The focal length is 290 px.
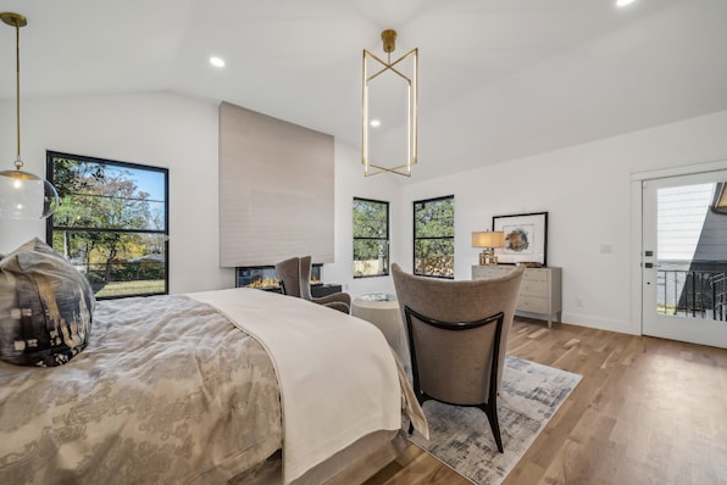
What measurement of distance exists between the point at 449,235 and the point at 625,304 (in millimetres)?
2783

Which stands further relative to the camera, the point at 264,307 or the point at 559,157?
the point at 559,157

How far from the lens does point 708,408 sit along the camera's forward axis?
1963 mm

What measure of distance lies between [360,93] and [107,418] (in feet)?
12.8

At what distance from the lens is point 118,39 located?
239 centimetres

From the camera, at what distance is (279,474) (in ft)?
3.56

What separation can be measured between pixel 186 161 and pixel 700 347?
651cm

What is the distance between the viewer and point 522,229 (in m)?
4.55

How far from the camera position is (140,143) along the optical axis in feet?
11.6

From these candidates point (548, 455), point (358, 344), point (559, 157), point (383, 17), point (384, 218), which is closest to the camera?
point (358, 344)

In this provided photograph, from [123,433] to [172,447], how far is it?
0.14 m

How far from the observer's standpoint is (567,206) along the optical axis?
4.14m

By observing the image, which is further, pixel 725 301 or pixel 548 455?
pixel 725 301

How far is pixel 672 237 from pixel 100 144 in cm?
673

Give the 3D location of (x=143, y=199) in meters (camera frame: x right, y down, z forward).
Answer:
(-2.78, -0.54, 3.62)

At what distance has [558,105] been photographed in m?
3.52

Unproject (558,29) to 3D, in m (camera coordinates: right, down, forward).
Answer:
(1.73, -1.89, 2.59)

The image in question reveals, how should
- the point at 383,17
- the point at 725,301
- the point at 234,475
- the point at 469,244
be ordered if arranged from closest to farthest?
the point at 234,475 → the point at 383,17 → the point at 725,301 → the point at 469,244

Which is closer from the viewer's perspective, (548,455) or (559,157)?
(548,455)

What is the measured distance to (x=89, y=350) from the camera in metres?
1.13

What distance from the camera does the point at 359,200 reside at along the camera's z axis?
19.0 ft

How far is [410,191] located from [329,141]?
213 cm

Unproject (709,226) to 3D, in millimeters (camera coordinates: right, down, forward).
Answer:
(3832, -178, 3171)
